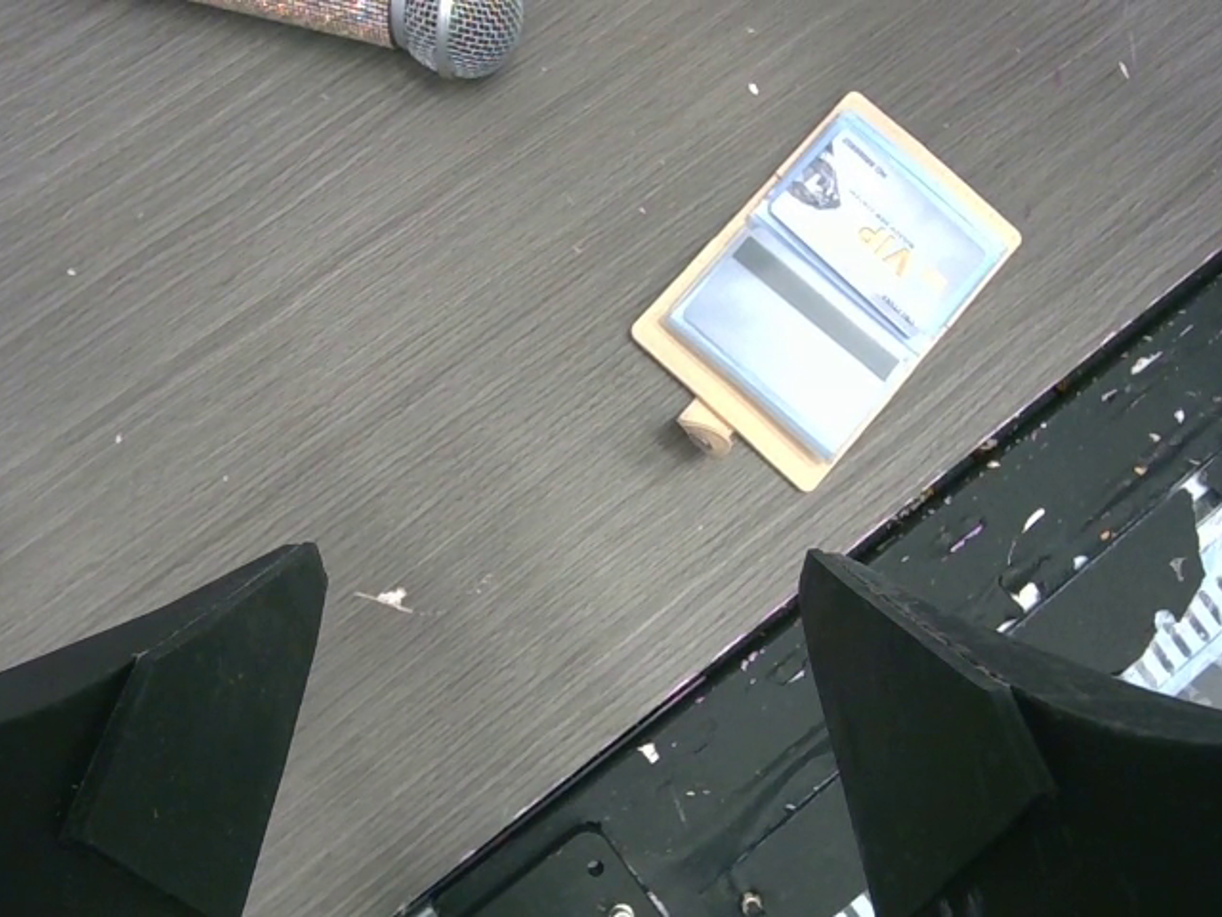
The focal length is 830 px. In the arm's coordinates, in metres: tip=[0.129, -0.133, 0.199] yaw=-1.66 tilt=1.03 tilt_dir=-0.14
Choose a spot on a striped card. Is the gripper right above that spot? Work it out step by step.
Striped card: at (787, 335)
Where the gripper would land: (523, 577)
Error right in the image ≈ 0.111 m
Error up in the image ≈ 0.102 m
Image right, in the arm's axes = (cos(yaw), sin(yaw)) = (cos(-1.66), sin(-1.66)) = (-0.089, -0.996)
Image up, in the arm's axes = (-sin(yaw), cos(yaw)) = (0.996, -0.089)
Move = error right * image right + error up * image up = 0.111 * (-0.089, -0.996) + 0.102 * (0.996, -0.089) = (0.092, -0.120) m
New position = tip + move = (0.129, -0.133) + (0.092, -0.120) = (0.221, -0.253) m
Length of the move = sqrt(0.092^2 + (-0.120)^2) = 0.151 m
Lined up (within 0.02 m)? 0.151 >= 0.02, so no
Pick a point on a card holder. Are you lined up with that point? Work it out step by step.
Card holder: at (730, 398)
Where the gripper would land: (523, 577)
Error right in the image ≈ 0.087 m
Error up in the image ≈ 0.076 m
Image right, in the arm's axes = (cos(yaw), sin(yaw)) = (cos(-1.66), sin(-1.66)) = (-0.089, -0.996)
Image up, in the arm's axes = (-sin(yaw), cos(yaw)) = (0.996, -0.089)
Move = error right * image right + error up * image up = 0.087 * (-0.089, -0.996) + 0.076 * (0.996, -0.089) = (0.068, -0.093) m
New position = tip + move = (0.129, -0.133) + (0.068, -0.093) = (0.197, -0.226) m
Length of the move = sqrt(0.068^2 + (-0.093)^2) = 0.115 m
Lined up (within 0.02 m)? 0.115 >= 0.02, so no
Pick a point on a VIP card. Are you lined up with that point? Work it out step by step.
VIP card: at (883, 226)
Where the gripper would land: (523, 577)
Error right in the image ≈ 0.156 m
Error up in the image ≈ 0.154 m
Image right, in the arm's axes = (cos(yaw), sin(yaw)) = (cos(-1.66), sin(-1.66)) = (-0.089, -0.996)
Image up, in the arm's axes = (-sin(yaw), cos(yaw)) = (0.996, -0.089)
Move = error right * image right + error up * image up = 0.156 * (-0.089, -0.996) + 0.154 * (0.996, -0.089) = (0.139, -0.169) m
New position = tip + move = (0.129, -0.133) + (0.139, -0.169) = (0.268, -0.302) m
Length of the move = sqrt(0.139^2 + (-0.169)^2) = 0.219 m
Lined up (within 0.02 m)? 0.219 >= 0.02, so no
